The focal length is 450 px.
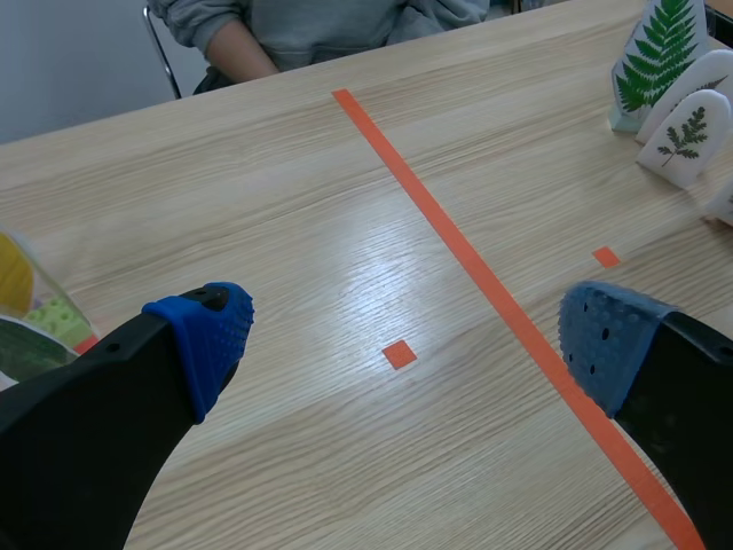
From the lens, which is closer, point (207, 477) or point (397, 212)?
point (207, 477)

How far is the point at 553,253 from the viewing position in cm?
40.1

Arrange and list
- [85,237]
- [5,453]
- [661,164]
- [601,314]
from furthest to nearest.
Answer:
[661,164]
[85,237]
[601,314]
[5,453]

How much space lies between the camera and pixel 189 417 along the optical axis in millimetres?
99

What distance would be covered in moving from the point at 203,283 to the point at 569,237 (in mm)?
328

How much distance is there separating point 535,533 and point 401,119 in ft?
1.337

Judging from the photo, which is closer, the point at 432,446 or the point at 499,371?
the point at 432,446

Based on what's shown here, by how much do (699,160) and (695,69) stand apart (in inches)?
3.24

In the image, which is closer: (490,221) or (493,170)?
(490,221)

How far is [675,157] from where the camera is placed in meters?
0.439

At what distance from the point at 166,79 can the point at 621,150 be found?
850 mm

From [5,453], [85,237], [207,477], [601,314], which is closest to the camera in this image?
[5,453]

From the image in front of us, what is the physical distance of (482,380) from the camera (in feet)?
1.107

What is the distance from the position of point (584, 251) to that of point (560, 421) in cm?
16.1

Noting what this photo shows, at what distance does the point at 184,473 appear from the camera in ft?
0.984

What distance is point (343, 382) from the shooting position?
0.336 meters

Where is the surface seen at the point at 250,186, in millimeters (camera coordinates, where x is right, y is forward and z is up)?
(-118, 440, 96)

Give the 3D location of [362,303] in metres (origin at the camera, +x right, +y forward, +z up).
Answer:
(-0.007, 0.372, -0.016)

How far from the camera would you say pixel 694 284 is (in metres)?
0.385

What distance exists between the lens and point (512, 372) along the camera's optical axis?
1.119 feet

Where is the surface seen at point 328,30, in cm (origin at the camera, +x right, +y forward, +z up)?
(-6.7, 70.1, 39.9)

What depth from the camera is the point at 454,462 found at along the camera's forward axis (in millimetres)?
306

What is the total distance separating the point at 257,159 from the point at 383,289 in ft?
0.655
